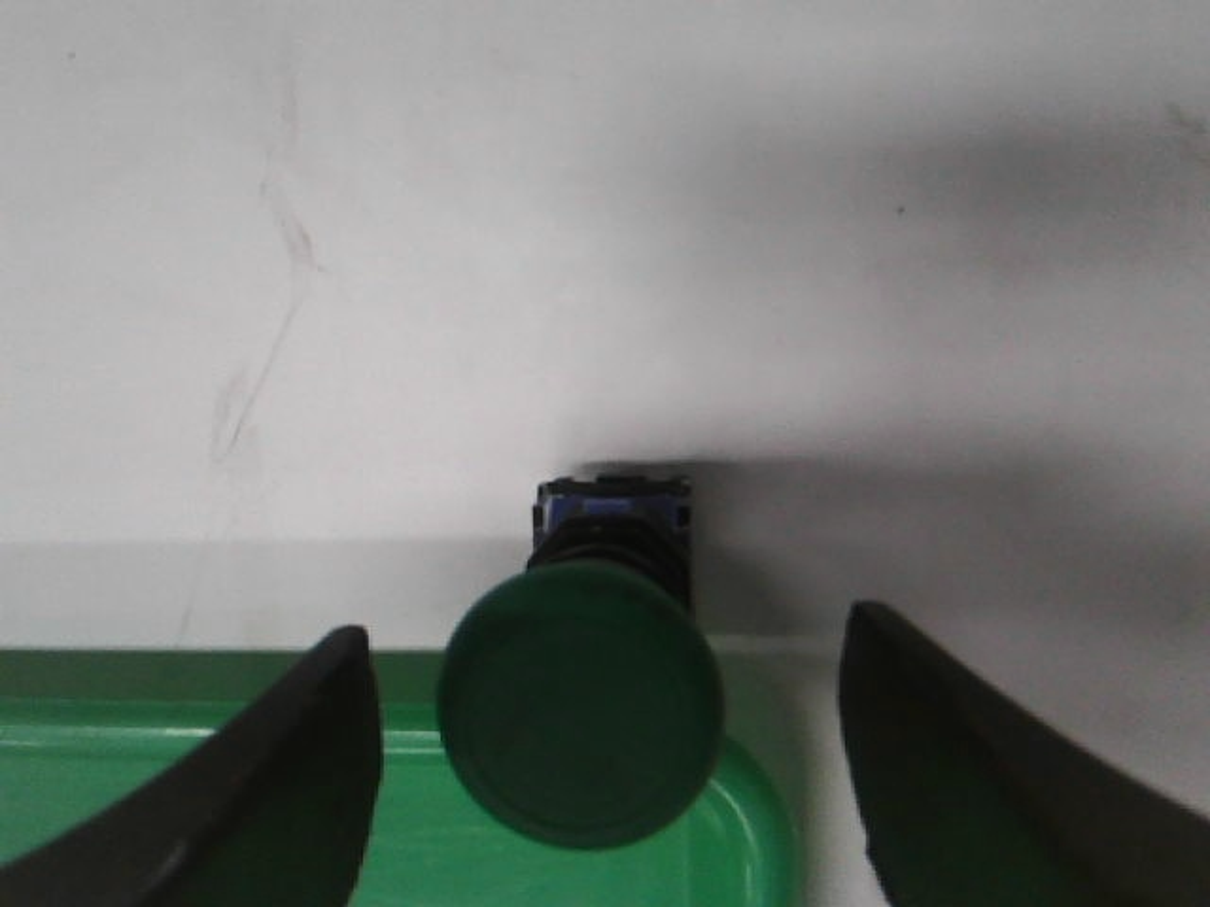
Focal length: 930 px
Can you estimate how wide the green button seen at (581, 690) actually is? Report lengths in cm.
About 3.7 centimeters.
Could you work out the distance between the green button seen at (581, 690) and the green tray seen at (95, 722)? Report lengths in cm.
About 11.6 centimeters.
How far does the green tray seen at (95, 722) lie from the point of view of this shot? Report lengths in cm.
About 18.3 centimeters.
